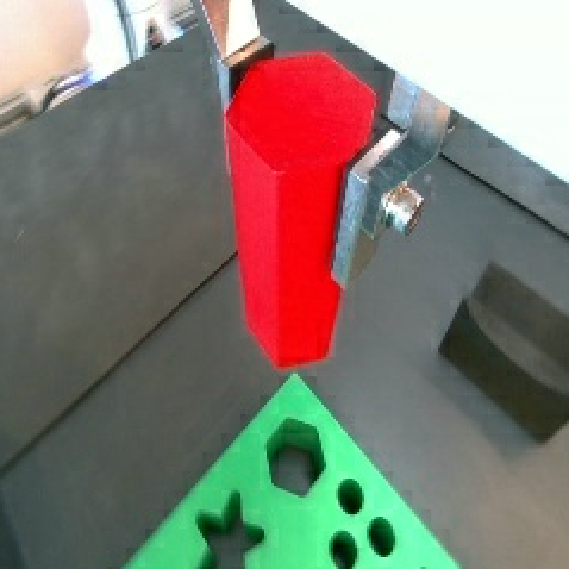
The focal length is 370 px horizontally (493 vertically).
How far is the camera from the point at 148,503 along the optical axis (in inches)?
13.61

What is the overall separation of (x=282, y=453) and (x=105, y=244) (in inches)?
9.72

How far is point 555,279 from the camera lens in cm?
48.2

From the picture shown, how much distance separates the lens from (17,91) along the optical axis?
2.331ft

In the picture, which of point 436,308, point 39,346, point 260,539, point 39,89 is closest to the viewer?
point 260,539

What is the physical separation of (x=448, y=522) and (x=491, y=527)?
38 mm

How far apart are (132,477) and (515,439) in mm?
383

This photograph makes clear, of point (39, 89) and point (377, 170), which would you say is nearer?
point (377, 170)

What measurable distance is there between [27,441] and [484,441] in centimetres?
46.2

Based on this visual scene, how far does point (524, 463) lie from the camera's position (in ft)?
1.216

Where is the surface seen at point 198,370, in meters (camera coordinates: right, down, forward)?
(-0.096, 0.072, 0.414)

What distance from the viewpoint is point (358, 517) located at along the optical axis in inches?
11.81

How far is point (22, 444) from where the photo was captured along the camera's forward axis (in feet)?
1.187

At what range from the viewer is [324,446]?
0.326 metres

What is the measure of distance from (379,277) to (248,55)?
377 mm

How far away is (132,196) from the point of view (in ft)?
1.329

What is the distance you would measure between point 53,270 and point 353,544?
0.337 m

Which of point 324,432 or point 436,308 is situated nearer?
point 324,432

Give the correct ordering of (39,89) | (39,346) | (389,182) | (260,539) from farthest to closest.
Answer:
(39,89), (39,346), (260,539), (389,182)

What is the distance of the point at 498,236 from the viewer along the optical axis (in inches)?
20.33

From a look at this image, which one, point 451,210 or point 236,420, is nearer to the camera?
point 236,420

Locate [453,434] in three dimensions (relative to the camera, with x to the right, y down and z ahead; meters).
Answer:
(0.172, 0.115, 0.383)

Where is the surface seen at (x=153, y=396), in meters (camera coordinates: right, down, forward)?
(-0.142, 0.091, 0.398)
